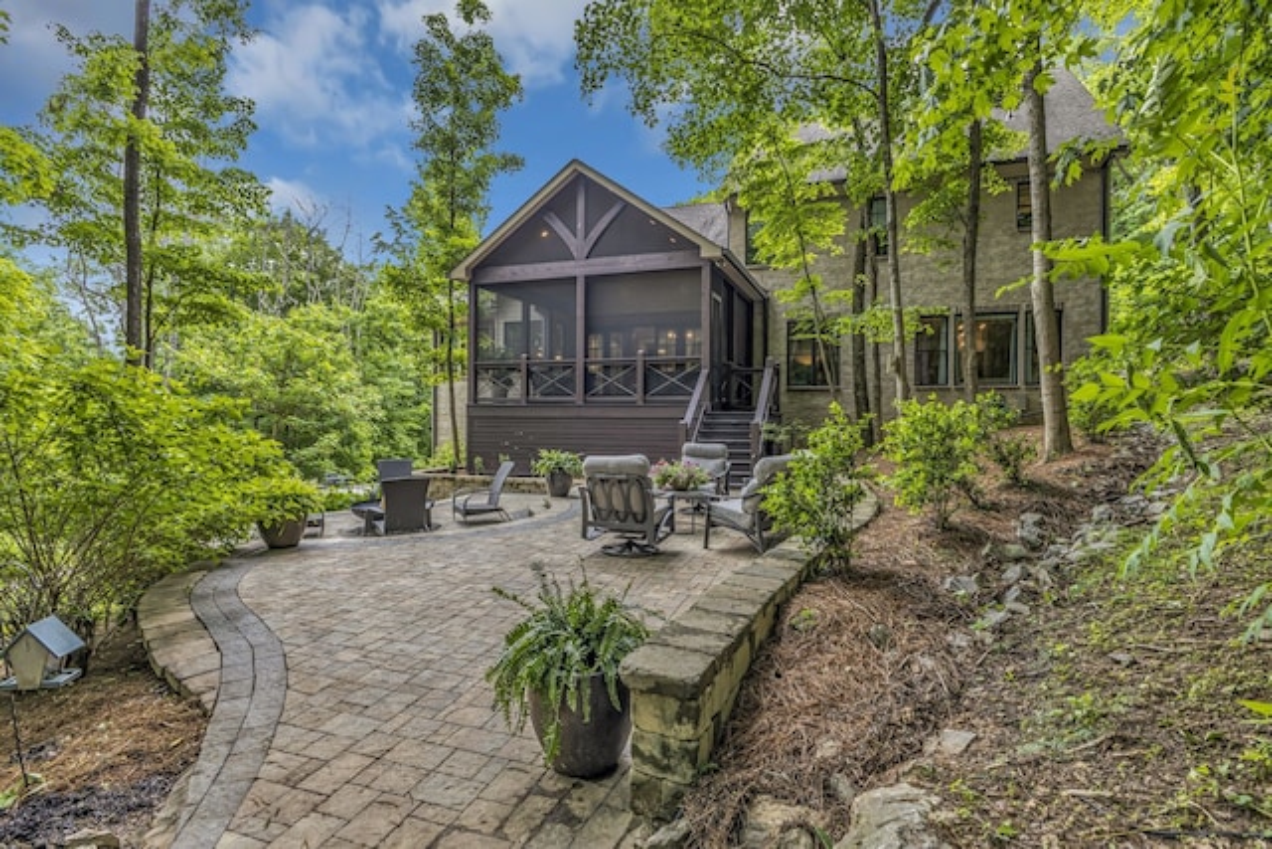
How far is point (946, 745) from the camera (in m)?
1.991
